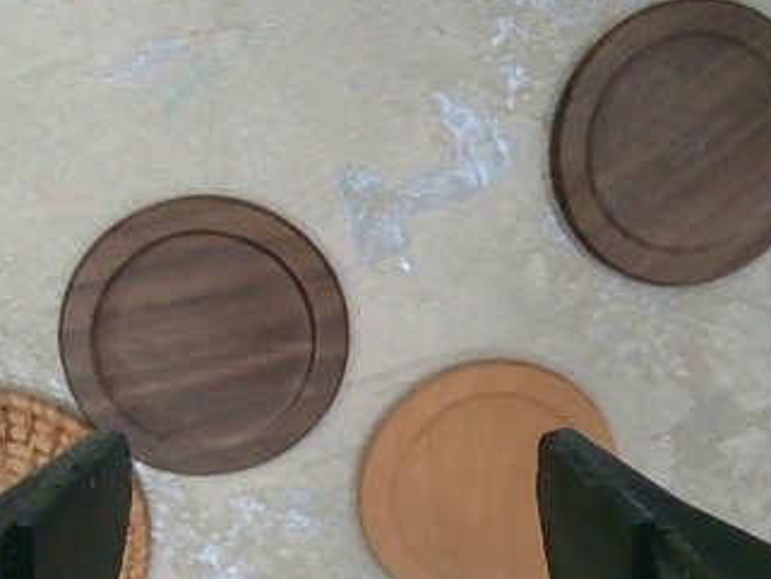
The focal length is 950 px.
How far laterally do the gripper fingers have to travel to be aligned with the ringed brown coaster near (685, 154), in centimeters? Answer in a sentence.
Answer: It comes to 11.1 cm right.
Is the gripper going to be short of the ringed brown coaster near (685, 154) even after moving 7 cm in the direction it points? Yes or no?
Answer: Yes.
